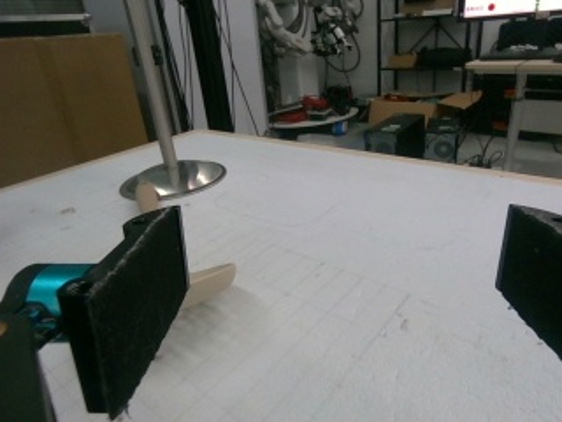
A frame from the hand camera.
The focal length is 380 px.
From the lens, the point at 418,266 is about 30cm away.
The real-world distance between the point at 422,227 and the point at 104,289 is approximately 33cm.
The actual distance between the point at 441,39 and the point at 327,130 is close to 117cm.
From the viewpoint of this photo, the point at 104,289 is 6cm away.
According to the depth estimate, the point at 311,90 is 324cm from the camera.
